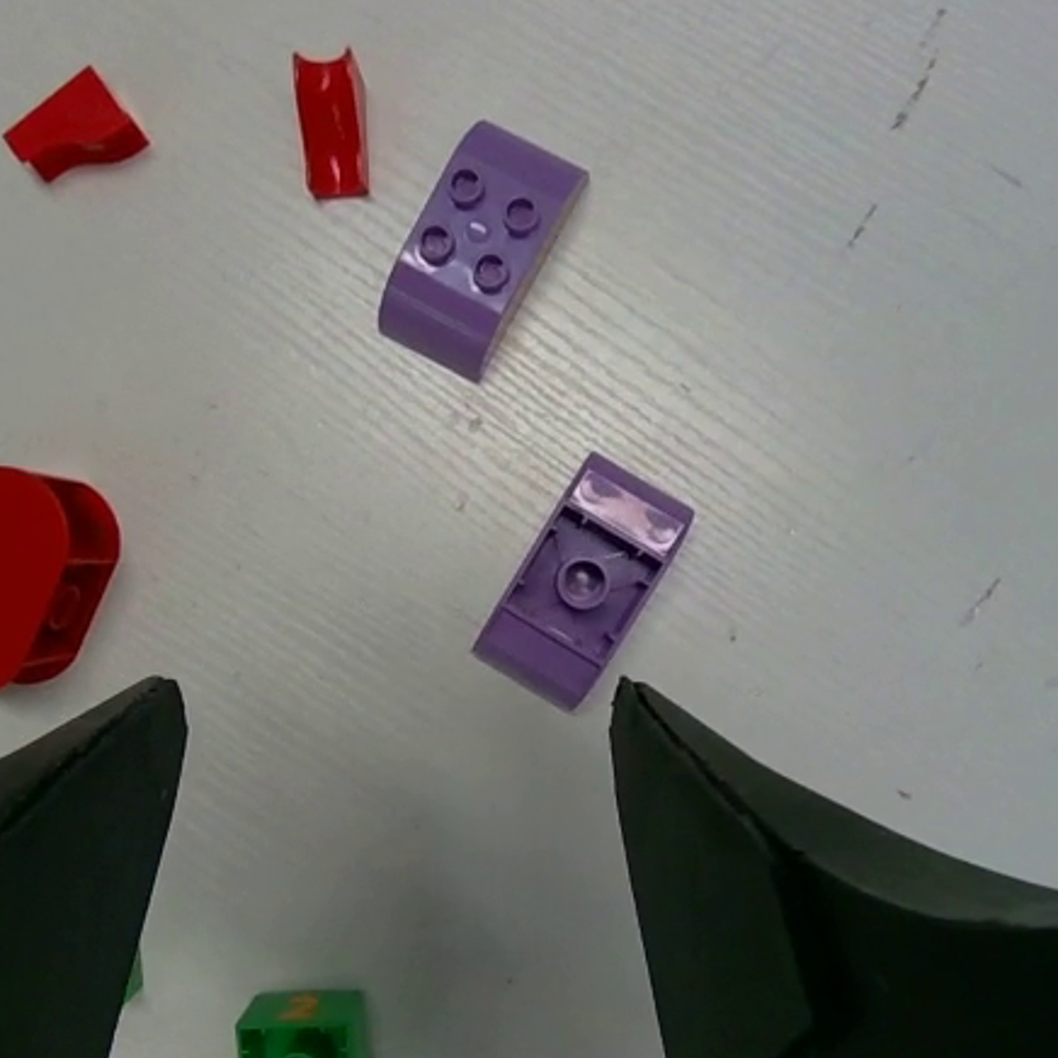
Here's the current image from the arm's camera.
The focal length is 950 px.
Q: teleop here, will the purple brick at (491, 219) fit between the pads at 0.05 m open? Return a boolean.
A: true
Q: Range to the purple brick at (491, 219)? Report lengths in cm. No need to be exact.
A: 24 cm
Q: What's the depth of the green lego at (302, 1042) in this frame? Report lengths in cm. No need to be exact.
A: 25 cm
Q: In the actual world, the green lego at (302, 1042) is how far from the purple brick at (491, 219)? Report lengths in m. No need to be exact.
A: 0.22 m
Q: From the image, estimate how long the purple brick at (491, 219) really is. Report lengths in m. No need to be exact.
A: 0.06 m
